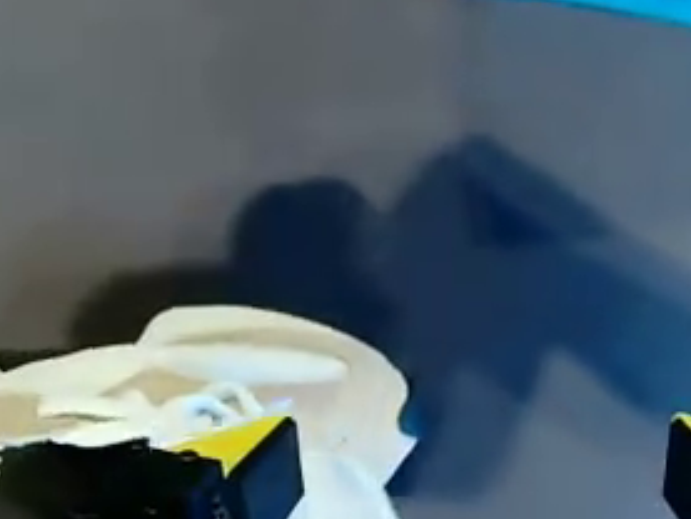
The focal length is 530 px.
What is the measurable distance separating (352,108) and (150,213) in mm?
110

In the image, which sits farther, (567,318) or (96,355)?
(567,318)

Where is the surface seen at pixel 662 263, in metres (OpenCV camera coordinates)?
(0.195, 0.004, 0.284)

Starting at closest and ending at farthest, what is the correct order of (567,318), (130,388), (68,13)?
(130,388), (68,13), (567,318)

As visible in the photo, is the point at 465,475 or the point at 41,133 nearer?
the point at 41,133

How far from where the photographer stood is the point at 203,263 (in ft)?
0.796

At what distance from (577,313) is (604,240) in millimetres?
46

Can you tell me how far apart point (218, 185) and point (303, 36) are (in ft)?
0.277

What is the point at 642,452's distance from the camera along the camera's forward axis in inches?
11.20

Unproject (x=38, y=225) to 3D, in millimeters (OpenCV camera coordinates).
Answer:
(-155, -14, 228)

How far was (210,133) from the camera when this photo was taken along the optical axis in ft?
0.792

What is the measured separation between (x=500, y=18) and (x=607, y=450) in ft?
0.878

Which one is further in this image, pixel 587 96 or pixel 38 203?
pixel 587 96

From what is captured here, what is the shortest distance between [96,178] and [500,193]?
0.677ft

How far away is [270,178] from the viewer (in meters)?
0.247

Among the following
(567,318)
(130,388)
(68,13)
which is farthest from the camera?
(567,318)

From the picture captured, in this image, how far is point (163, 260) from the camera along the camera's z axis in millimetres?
240

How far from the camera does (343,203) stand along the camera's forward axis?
0.829 feet

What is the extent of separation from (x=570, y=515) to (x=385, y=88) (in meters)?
0.272

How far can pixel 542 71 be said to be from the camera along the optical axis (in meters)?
0.268

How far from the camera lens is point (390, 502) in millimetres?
259

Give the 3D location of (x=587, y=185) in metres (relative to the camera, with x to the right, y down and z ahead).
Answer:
(0.136, -0.042, 0.274)

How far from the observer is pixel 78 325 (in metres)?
0.233
